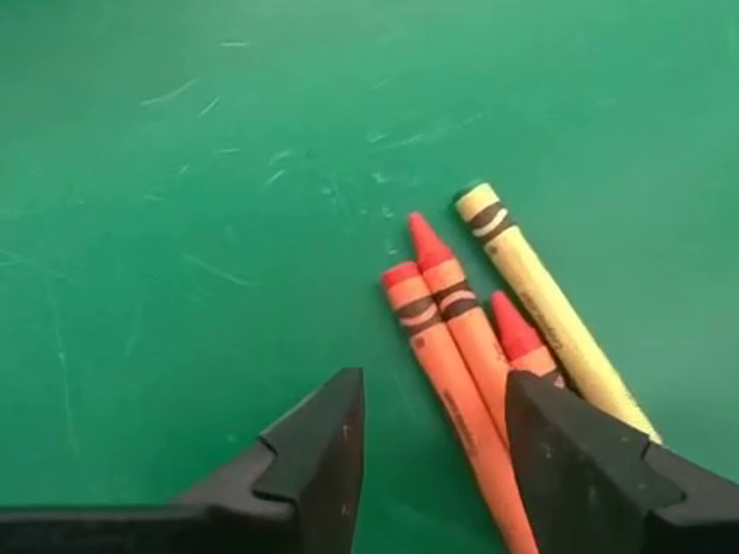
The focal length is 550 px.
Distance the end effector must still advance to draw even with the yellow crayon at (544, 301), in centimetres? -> 1.3 centimetres
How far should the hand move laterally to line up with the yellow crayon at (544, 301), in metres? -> right: 0.023 metres
